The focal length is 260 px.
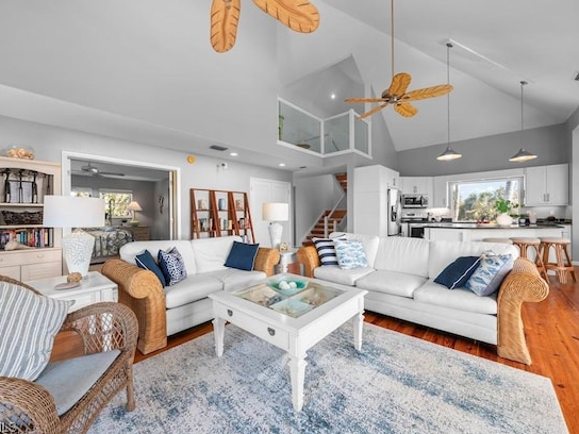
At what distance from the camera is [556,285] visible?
403 cm

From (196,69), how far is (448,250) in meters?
3.92

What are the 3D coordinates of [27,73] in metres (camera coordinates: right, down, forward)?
(-2.40, -1.31, 2.25)

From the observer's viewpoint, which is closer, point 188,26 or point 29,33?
point 29,33

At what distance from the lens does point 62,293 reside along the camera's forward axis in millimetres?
1822

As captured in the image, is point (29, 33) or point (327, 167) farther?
point (327, 167)

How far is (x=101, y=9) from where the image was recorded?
2.64m

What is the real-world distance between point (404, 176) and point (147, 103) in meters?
7.34

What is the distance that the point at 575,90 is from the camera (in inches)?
168

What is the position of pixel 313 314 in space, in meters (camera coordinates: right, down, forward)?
(0.16, 0.67, 1.77)

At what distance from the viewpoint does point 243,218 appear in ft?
18.3

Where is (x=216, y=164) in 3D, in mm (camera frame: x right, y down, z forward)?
(-1473, -1063, 5068)

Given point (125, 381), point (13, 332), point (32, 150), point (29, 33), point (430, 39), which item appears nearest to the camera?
point (13, 332)

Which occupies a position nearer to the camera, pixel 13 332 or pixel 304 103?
pixel 13 332

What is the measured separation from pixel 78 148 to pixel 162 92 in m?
1.47

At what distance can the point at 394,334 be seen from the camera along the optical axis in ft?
8.12

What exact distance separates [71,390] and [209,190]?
413cm

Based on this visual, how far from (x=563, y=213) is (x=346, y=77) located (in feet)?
20.0

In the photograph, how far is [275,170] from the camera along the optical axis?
20.8 ft

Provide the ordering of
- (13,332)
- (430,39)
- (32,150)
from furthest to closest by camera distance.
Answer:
1. (430,39)
2. (32,150)
3. (13,332)

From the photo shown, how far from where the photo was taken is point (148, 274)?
2174 millimetres

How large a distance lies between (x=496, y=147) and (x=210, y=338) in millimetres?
8009

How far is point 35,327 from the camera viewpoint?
4.02 feet
